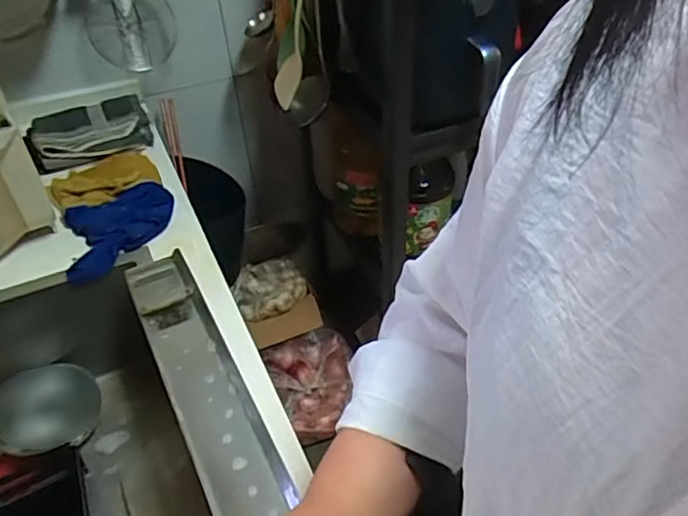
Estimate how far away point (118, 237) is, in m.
0.865
